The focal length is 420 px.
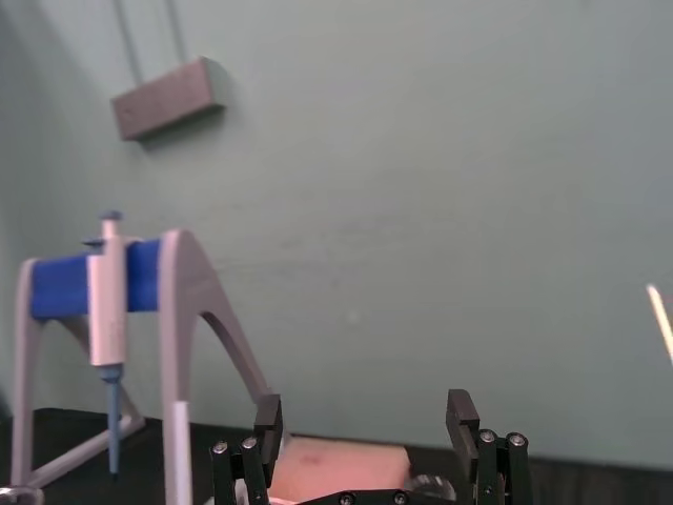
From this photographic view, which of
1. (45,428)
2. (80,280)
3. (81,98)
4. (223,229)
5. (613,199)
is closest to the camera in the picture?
(80,280)

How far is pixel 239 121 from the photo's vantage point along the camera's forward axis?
772mm

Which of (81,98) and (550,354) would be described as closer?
(550,354)

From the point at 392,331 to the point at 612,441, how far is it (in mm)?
366

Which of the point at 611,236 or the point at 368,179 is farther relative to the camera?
the point at 368,179

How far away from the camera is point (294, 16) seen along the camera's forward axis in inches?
26.87

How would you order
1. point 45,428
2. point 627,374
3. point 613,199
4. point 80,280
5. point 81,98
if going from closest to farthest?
1. point 80,280
2. point 613,199
3. point 627,374
4. point 45,428
5. point 81,98

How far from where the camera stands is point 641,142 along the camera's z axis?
0.521 m

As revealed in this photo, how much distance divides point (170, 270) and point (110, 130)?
2.403 feet

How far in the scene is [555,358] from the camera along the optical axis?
2.039 feet

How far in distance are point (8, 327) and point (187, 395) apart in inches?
52.58

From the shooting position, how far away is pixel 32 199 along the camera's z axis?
43.61 inches

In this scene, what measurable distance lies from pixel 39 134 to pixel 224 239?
2.027ft

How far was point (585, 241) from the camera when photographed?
572mm

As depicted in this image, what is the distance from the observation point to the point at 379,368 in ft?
2.489

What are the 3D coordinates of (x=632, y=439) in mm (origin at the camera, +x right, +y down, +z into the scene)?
(427, 264, 601)

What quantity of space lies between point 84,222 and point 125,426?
643 millimetres

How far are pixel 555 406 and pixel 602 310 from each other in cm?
17.0

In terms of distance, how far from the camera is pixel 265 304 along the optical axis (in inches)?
33.03

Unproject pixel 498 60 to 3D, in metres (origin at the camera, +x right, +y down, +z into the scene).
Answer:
(0.220, -0.276, 0.570)

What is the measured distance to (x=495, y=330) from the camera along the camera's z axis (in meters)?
0.652

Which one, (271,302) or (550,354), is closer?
(550,354)

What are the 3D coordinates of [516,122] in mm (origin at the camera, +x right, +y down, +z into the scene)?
(247, -192, 577)
